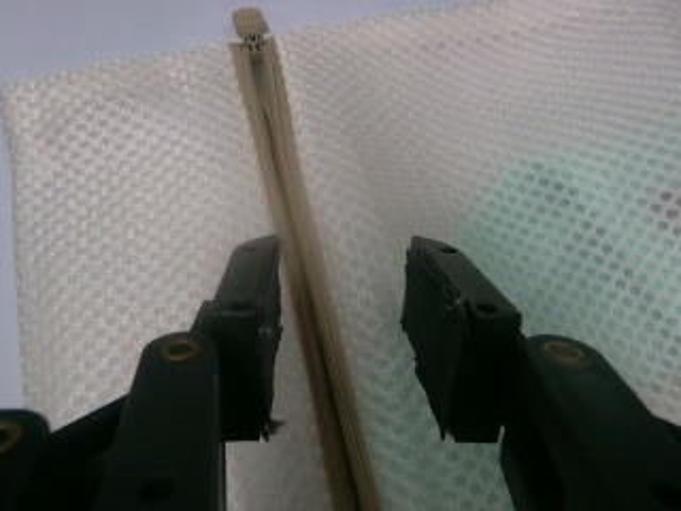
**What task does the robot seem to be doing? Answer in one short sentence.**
The gripper seems to be reaching for the zipper on a white mesh bag.

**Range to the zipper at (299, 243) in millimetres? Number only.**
139

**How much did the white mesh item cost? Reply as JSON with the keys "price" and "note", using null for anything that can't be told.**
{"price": null, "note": "The photo doesn't show what the mesh item cost."}

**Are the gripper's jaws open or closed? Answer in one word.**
Open

